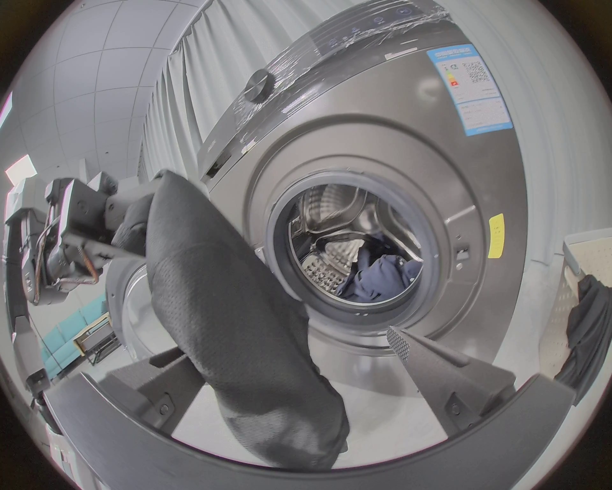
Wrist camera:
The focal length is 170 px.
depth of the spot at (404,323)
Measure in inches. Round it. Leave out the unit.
10
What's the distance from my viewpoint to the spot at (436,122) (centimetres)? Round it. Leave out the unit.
13
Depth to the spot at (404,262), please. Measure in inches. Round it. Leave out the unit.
18
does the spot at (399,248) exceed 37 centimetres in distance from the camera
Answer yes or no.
yes
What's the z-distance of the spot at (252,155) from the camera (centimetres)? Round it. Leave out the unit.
27
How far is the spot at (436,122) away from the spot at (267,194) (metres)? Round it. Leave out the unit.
0.29
